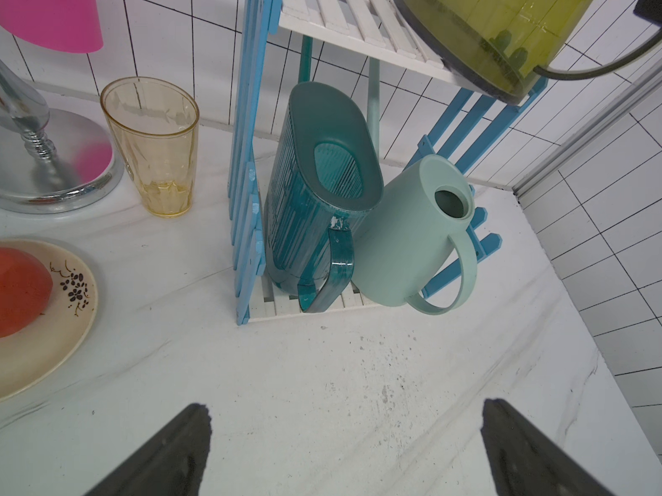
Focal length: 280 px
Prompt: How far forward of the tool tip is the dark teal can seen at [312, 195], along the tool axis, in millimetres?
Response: 163 millimetres along the approach axis.

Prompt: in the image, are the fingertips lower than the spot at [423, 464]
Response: No.

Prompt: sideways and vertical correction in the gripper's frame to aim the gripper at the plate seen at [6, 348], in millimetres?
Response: Aligning the claw with the plate seen at [6, 348] in the gripper frame takes 298 millimetres left and 101 millimetres down.

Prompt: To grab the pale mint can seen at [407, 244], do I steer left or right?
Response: It's right for the pale mint can seen at [407, 244].

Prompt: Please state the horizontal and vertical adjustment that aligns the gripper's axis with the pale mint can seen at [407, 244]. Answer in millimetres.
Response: The alignment correction needed for the pale mint can seen at [407, 244] in the tool frame is 88 millimetres right and 55 millimetres down.

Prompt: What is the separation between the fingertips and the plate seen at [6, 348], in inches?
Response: Estimated at 13.4 inches.

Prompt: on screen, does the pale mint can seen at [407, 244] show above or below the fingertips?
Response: In the image, the pale mint can seen at [407, 244] is above the fingertips.

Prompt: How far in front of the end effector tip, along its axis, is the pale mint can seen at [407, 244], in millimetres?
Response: About 238 millimetres along the axis.

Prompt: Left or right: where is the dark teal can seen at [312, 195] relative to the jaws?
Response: Hmm, left.

